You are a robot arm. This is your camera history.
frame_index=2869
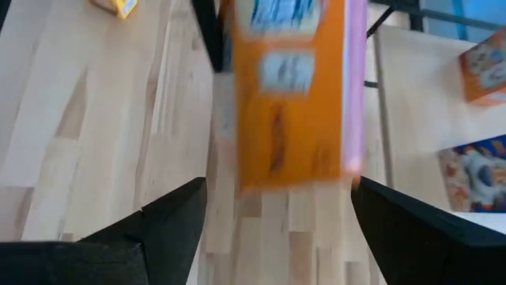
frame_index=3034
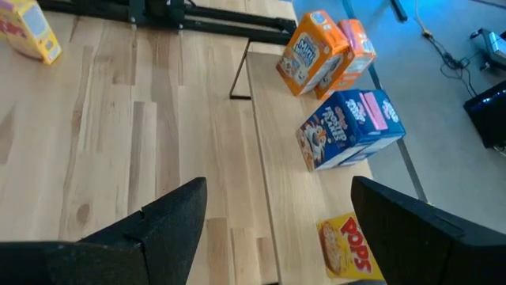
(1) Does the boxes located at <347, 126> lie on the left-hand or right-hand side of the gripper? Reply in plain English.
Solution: Right, that's it.
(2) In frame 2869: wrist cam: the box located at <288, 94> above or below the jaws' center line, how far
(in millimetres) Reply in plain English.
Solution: Roughly 44 mm up.
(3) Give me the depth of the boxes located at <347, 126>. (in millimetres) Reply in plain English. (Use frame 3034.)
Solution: That's 317 mm.
